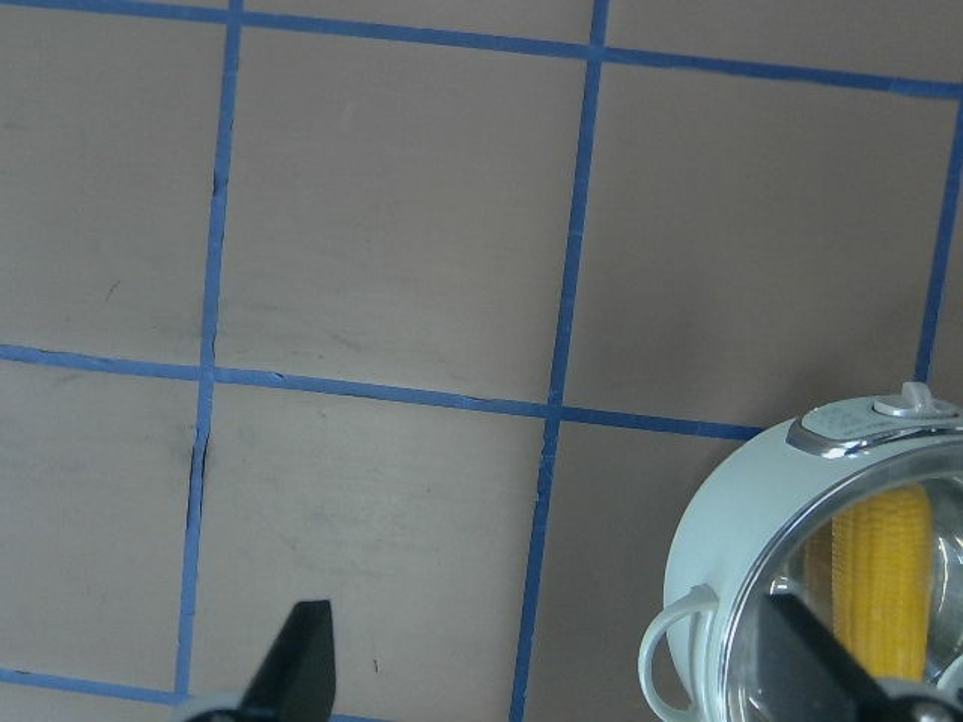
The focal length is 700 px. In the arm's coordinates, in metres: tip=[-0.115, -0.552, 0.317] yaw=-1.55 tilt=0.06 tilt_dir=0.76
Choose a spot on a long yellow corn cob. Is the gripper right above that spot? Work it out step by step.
Long yellow corn cob: pixel (880, 534)
Going straight down, the gripper lands at: (522, 417)
Error right in the image: about 0.196 m
Error up in the image: about -0.053 m
Image right, in the arm's axes = (cos(yaw), sin(yaw)) = (cos(-1.55), sin(-1.55)) = (0.021, -1.000)
Image up, in the arm's axes = (-sin(yaw), cos(yaw)) = (1.000, 0.021)
Move = error right * image right + error up * image up = 0.196 * (0.021, -1.000) + (-0.053) * (1.000, 0.021) = (-0.049, -0.197) m
New position = tip + move = (-0.115, -0.552) + (-0.049, -0.197) = (-0.164, -0.749) m
Length of the move = sqrt((-0.049)^2 + (-0.197)^2) = 0.203 m
Lined up (within 0.02 m)? 0.203 >= 0.02, so no
